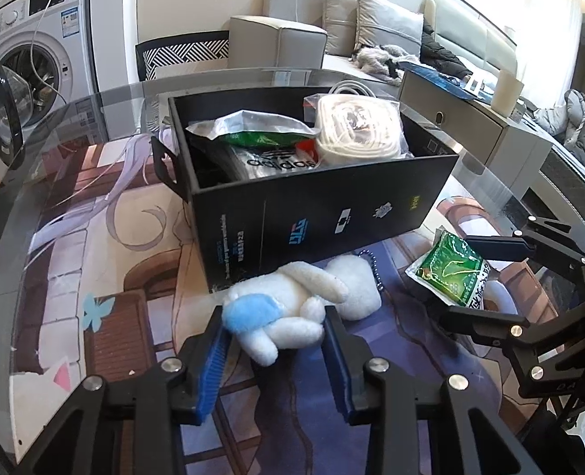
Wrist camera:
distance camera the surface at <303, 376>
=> Around 12.6 centimeters
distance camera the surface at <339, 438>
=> Around 10.6 centimeters
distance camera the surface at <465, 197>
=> Around 26.5 centimeters
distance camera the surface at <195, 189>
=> Around 9.8 centimeters
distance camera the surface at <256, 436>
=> Around 10.2 centimeters
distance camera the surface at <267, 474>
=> Around 9.0 centimeters
